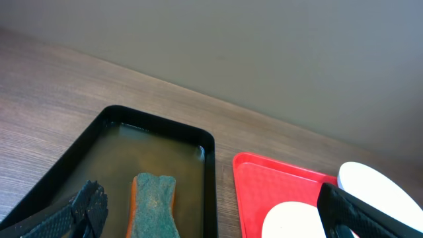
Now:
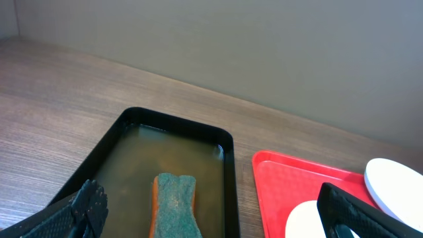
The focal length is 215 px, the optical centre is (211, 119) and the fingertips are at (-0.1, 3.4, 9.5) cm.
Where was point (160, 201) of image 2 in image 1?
[138, 201]
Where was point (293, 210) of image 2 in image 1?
[270, 211]
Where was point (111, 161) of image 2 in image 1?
[88, 160]
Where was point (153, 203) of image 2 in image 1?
[131, 204]
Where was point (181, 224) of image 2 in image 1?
[159, 225]
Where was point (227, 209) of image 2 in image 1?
[206, 209]
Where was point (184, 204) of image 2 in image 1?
[163, 205]
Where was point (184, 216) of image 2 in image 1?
[163, 217]
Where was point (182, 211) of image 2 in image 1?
[161, 211]
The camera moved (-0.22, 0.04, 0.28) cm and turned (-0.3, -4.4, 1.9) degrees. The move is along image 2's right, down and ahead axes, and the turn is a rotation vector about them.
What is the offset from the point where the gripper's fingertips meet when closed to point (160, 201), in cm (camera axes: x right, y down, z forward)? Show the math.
In image 1: (138, 201)
Lens distortion: small
With the camera's turn undone = (138, 201) rotated by (0.3, 4.4, -1.9) degrees = (159, 200)
Shift in x = 159 − 160 = -1 px, too small to triangulate
Estimated depth ≈ 23.7 cm
Right of the camera = (x − centre x) × depth / focal length = (160 − 211) × 23.7 / 215 = -5.6 cm
Down from the camera = (y − centre y) × depth / focal length = (201 − 119) × 23.7 / 215 = 9.0 cm
From the fingertips = (right, down, depth) − fingertips = (-5.6, 9.0, 23.7) − (-0.1, 3.4, 9.5) = (-5.5, 5.6, 14.2) cm
Would closing now pinch that exact spot? no
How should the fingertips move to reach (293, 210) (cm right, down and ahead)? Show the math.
In image 1: (270, 211)
Lens distortion: small
With the camera's turn undone = (270, 211) rotated by (0.3, 4.4, -1.9) degrees = (291, 210)
Shift in x = 291 − 293 = -2 px, too small to triangulate
Estimated depth ≈ 29.2 cm
Right of the camera ≈ 11.3 cm
Down from the camera ≈ 12.5 cm
From the fingertips = (right, down, depth) − fingertips = (11.3, 12.5, 29.2) − (-0.1, 3.4, 9.5) = (11.4, 9.1, 19.7) cm
Would closing now pinch that exact spot? no
